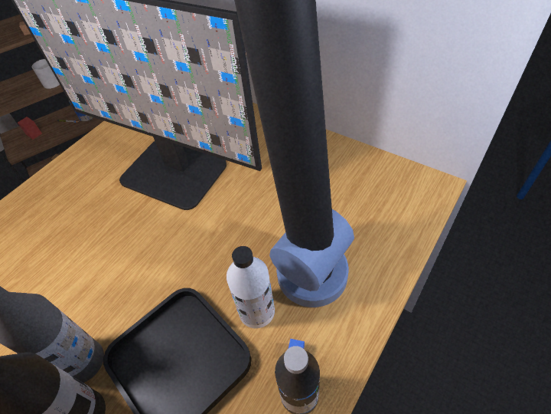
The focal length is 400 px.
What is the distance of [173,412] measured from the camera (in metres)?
0.636

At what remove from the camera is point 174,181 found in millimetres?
934

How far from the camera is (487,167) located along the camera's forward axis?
1806mm

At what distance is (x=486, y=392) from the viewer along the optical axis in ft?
4.108

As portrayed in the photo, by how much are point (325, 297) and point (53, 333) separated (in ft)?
1.396

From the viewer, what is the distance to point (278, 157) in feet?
1.638

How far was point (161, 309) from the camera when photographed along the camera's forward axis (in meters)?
0.734

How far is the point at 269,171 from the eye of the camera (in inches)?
37.20

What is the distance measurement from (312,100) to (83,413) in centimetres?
54.7

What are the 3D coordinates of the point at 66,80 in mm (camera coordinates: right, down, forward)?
(-457, -276, 870)

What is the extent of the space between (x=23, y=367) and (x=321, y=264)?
16.53 inches

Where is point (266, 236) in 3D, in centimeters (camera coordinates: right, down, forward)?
(-1.8, 6.1, 83.2)

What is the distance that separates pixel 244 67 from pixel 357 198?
39.9 centimetres

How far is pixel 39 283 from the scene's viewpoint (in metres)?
0.802

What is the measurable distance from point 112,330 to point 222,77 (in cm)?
48.8

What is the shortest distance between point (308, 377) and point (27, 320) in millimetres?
376

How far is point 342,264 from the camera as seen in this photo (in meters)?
0.740

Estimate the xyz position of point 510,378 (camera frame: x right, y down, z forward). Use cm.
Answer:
(73.2, 53.3, 127.2)
